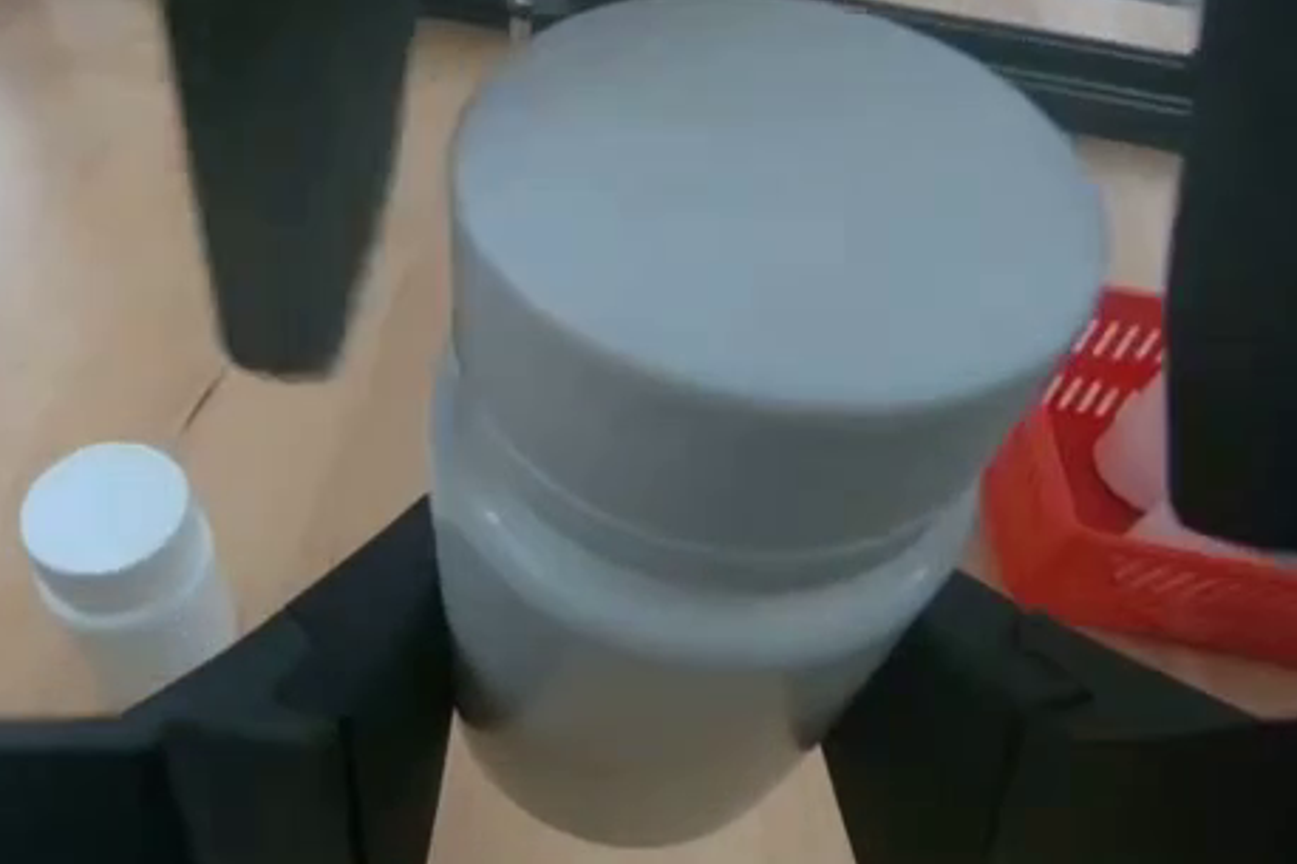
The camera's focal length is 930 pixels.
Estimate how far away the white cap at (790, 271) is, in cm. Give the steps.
Physical size: about 3.6 cm
Opposite edges: (457, 271), (1103, 271)
Size in pixels = 1103 - 457 = 646 px
Depth = focal length * physical size / size in pixels = 930 * 3.6 / 646 = 5.2 cm
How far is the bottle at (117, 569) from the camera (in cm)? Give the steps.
Physical size: about 3.9 cm
Opposite edges: (50, 607), (206, 521)
Size in pixels = sqrt((206 - 50)^2 + (607 - 521)^2) = 178 px
Depth = focal length * physical size / size in pixels = 930 * 3.9 / 178 = 20.4 cm
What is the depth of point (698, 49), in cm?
6.2
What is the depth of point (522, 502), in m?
0.06
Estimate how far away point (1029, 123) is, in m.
0.06
